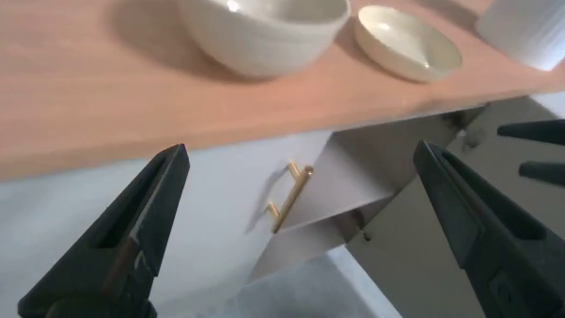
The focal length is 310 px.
the tall white ribbed container at (535, 26) depth estimate ... 49.3 centimetres
estimated 3D distance, the shallow cream dish at (408, 40) to the deep cream bowl at (262, 26) ... 32.5 centimetres
foreground pick, the deep cream bowl at (262, 26) vs the shallow cream dish at (408, 40) ... the deep cream bowl
farther from viewpoint the surface at (224, 311) vs the surface at (314, 278) ... the surface at (314, 278)
nearer item, the surface at (291, 253) vs the surface at (428, 250) ... the surface at (428, 250)
range the surface at (224, 311) to the surface at (428, 250) ... 57.0 centimetres
